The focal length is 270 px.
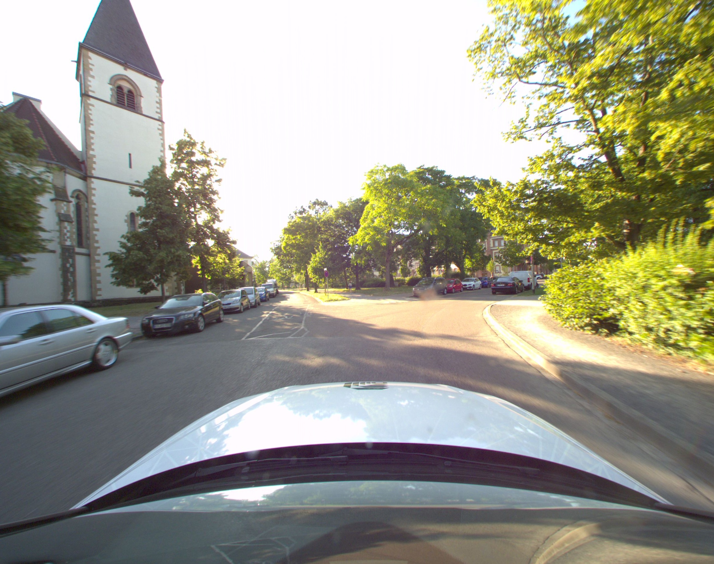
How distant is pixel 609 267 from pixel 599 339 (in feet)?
4.75

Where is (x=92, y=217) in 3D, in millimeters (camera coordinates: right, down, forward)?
(-25192, -5820, 24951)

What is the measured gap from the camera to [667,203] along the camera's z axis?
7.43 meters

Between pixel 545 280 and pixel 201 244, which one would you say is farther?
pixel 201 244

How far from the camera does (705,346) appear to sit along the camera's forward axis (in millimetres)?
3378

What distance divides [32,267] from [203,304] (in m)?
4.69

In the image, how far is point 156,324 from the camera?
28.7 ft

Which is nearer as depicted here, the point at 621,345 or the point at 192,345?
the point at 621,345

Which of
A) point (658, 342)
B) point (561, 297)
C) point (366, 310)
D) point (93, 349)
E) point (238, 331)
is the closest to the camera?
point (658, 342)

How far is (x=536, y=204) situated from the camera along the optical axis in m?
7.35

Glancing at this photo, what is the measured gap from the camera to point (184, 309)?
9354mm

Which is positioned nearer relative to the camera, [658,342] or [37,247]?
[658,342]

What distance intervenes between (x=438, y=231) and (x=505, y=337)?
84.5 ft

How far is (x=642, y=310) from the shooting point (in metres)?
4.49

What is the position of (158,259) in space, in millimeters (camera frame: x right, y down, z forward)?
(-11905, -1202, 15625)

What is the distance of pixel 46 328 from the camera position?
4453mm

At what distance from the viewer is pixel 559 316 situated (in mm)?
7234

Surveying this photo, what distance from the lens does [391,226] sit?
29772mm

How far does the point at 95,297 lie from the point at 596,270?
35485mm

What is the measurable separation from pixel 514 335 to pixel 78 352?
8.95 meters

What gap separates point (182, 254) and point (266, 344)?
44.9ft

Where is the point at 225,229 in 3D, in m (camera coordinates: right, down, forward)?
(-12.26, -4.53, 24.04)

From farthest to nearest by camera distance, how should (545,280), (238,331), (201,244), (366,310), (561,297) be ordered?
(201,244) → (366,310) → (238,331) → (545,280) → (561,297)
